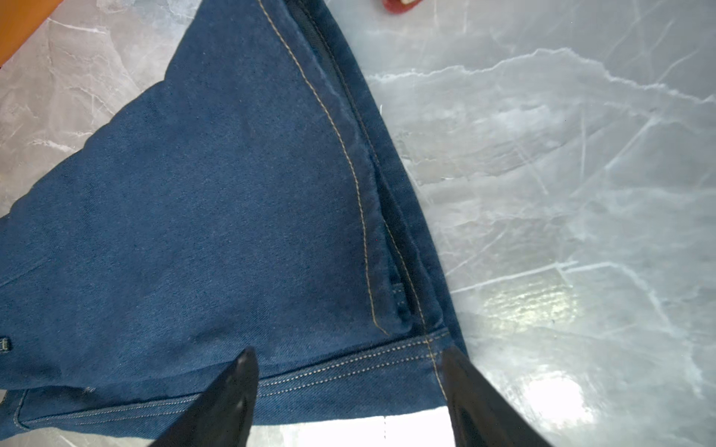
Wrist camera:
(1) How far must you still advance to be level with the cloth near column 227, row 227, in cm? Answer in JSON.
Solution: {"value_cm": 9.2}
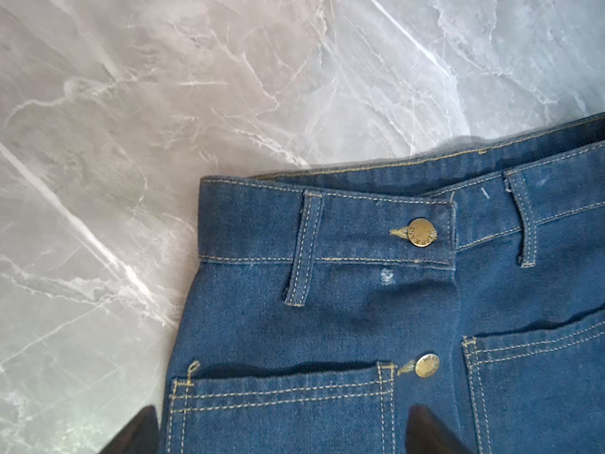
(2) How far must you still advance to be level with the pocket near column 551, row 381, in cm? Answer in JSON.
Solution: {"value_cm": 9.5}
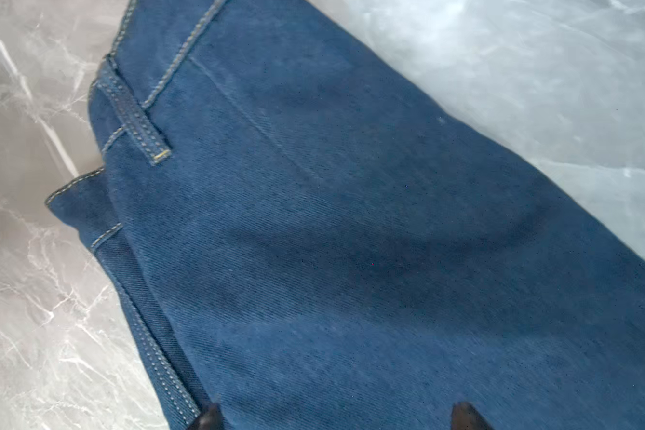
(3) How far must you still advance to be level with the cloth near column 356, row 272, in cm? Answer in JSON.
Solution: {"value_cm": 7.0}
